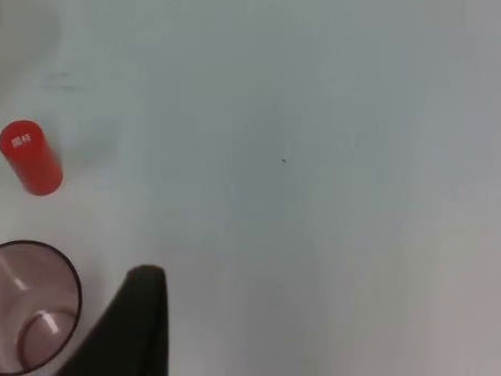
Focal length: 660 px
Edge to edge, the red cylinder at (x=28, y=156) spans 27 mm.
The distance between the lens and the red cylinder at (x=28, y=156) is 430 mm.
